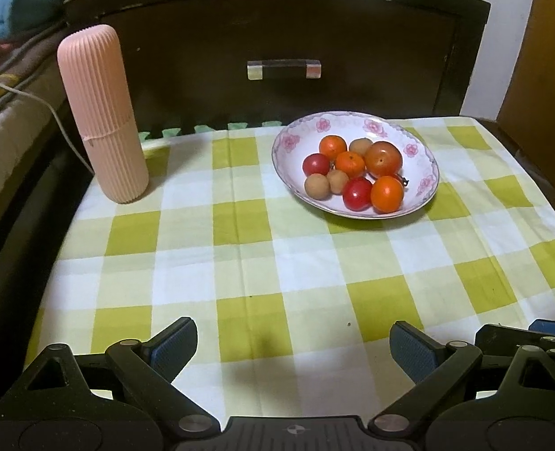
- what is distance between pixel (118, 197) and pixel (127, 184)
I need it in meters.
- 0.02 meters
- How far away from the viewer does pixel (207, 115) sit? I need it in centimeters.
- 42 centimeters
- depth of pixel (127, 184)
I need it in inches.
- 13 inches
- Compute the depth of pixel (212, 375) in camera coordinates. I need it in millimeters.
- 222 millimeters
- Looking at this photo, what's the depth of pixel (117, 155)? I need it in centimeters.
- 29 centimeters
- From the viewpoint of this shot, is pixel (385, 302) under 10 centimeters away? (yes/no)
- no
